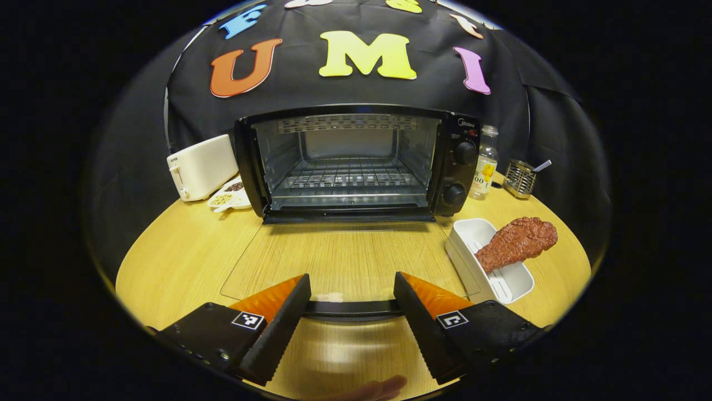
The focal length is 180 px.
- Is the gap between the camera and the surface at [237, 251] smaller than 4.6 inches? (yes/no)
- no
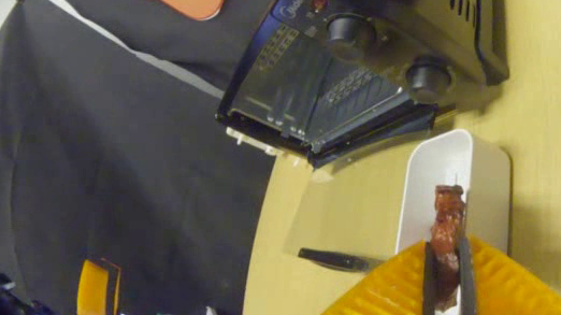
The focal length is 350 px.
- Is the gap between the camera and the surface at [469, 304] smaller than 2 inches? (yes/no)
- no
